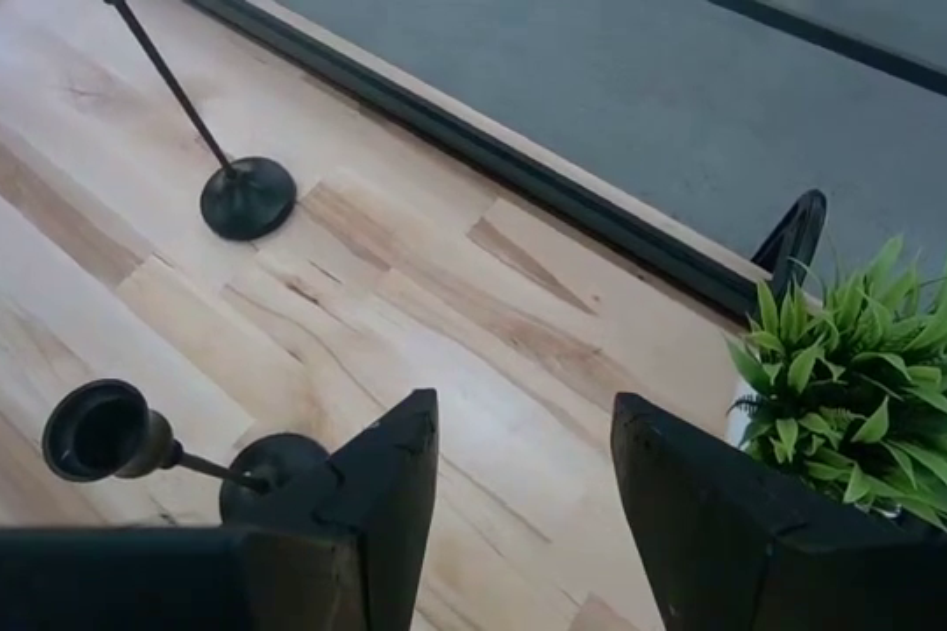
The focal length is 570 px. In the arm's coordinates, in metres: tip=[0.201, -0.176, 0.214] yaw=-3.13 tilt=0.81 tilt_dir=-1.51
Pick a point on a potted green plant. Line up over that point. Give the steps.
Potted green plant: at (867, 404)
Where the gripper would land: (516, 528)
Gap right in the image: about 0.130 m
Gap up in the image: about 0.031 m
Image right, in the arm's axes = (cos(yaw), sin(yaw)) = (cos(-3.13), sin(-3.13)) = (-1.000, -0.012)
Image up, in the arm's axes = (-sin(yaw), cos(yaw)) = (0.012, -1.000)
Move = gap right * image right + gap up * image up = 0.130 * (-1.000, -0.012) + 0.031 * (0.012, -1.000) = (-0.130, -0.033) m
Target = tip + move = (0.201, -0.176) + (-0.130, -0.033) = (0.071, -0.209) m
Length of the move = sqrt((-0.130)^2 + (-0.033)^2) = 0.134 m
Lined up before the move (within 0.02 m)? 0.134 >= 0.02, so no
